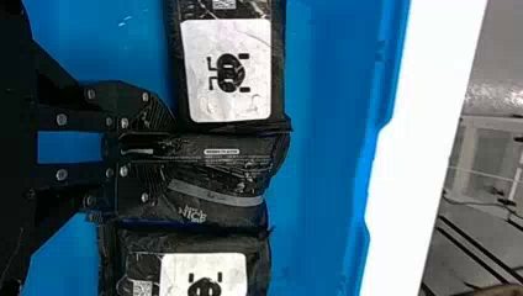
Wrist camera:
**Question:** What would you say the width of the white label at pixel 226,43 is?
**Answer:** Around 5.8 cm.

